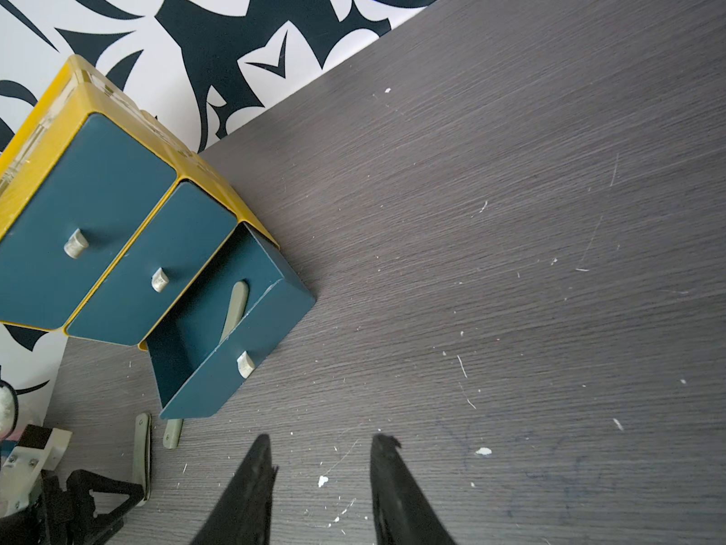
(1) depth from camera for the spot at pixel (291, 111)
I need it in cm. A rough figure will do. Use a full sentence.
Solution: The spot at pixel (291, 111) appears at a camera distance of 50 centimetres.
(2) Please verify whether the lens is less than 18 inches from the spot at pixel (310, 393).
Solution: yep
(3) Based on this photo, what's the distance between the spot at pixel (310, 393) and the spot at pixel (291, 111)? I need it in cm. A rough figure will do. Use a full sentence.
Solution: Taking depth into account, the spot at pixel (310, 393) and the spot at pixel (291, 111) are 41 centimetres apart.
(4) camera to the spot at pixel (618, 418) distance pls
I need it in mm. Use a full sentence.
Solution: The distance from the camera to the spot at pixel (618, 418) is 212 millimetres.
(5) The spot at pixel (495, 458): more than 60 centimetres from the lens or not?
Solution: nope
